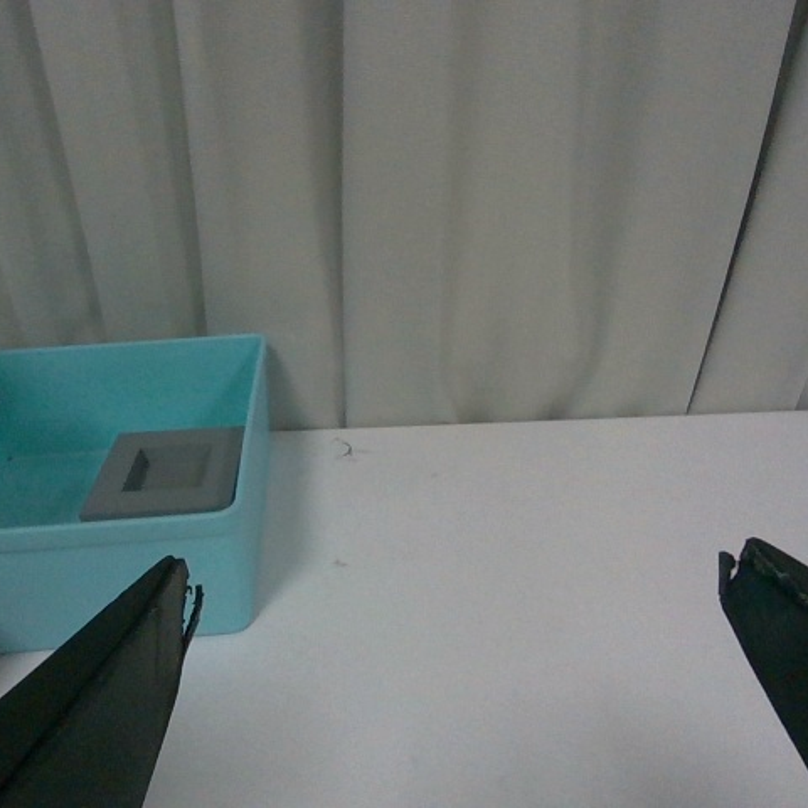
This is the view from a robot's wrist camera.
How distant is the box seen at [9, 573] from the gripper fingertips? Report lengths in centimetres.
approx 34.7 centimetres
